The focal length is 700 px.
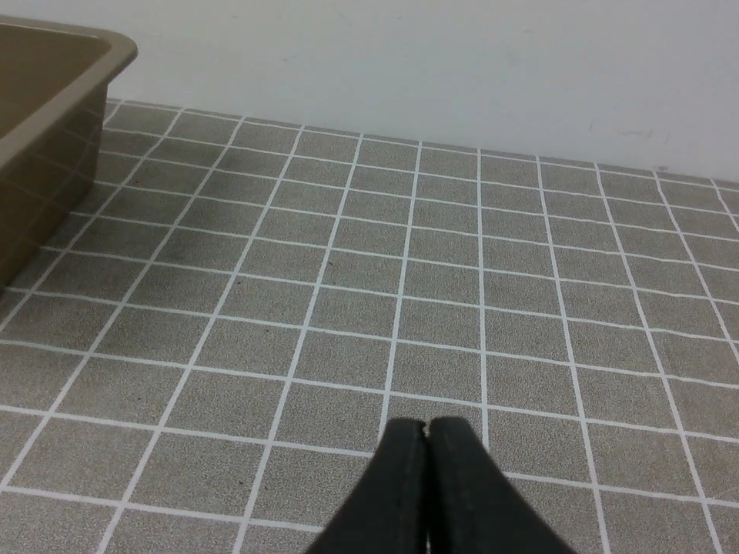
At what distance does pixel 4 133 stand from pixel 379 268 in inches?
10.33

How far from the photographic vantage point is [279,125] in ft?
1.90

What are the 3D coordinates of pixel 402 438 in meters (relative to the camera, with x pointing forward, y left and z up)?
(0.106, -0.005, -0.025)

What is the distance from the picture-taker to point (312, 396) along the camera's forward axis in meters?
0.33

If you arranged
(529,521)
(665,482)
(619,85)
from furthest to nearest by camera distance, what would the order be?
(619,85)
(665,482)
(529,521)

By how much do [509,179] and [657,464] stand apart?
27.5 centimetres

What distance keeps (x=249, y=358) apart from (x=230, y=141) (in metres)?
0.25

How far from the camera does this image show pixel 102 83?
38.4 centimetres

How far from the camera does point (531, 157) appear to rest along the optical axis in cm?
57.5

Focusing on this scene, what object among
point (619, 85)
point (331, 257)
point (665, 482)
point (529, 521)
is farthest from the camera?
point (619, 85)

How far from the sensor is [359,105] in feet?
1.87

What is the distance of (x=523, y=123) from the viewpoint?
564 mm

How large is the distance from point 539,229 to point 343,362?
197mm

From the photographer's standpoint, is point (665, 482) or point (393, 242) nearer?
point (665, 482)

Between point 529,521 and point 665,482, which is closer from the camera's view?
point 529,521

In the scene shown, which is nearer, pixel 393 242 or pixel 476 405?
pixel 476 405

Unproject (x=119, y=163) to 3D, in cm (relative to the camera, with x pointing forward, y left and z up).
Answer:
(49.8, 17.3, 7.9)

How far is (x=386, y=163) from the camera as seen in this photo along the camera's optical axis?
539 millimetres

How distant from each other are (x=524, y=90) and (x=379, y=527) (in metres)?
0.51

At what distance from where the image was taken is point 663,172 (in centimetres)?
57.5

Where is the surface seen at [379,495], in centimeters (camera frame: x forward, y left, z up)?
(8.8, -0.1, -2.8)

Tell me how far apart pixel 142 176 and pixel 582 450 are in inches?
13.32

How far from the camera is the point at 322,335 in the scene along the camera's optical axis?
368 millimetres
